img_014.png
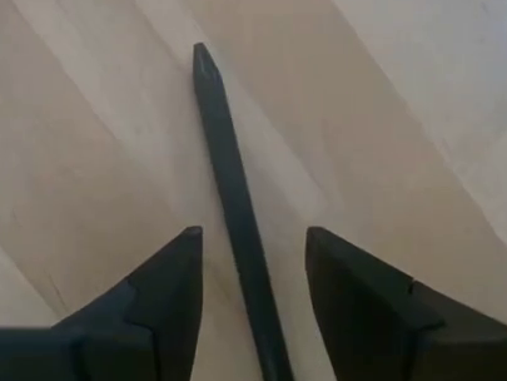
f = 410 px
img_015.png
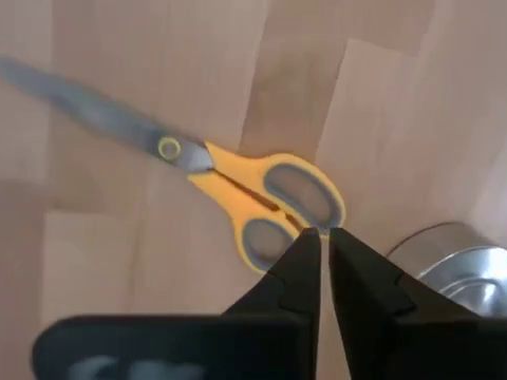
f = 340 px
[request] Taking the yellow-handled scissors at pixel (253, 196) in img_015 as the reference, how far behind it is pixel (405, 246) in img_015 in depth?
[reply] It's 0.045 m farther away.
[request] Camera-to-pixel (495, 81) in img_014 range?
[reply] 0.167 m, roughly.
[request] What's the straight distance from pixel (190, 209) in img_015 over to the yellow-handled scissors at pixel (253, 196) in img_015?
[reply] Estimated: 0.036 m.
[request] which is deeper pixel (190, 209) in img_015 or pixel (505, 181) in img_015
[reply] pixel (505, 181) in img_015
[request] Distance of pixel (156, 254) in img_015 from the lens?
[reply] 0.203 m.
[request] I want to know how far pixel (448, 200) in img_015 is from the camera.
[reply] About 0.241 m from the camera.
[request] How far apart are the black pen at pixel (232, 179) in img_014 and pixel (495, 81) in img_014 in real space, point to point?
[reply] ~0.114 m
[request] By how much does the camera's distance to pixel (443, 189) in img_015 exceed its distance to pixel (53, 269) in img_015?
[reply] Pixel (443, 189) in img_015 is farther by 0.044 m.
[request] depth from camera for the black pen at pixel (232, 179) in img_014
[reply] Roughly 0.132 m.
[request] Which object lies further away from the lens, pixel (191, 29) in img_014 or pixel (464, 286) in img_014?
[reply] That would be pixel (464, 286) in img_014.
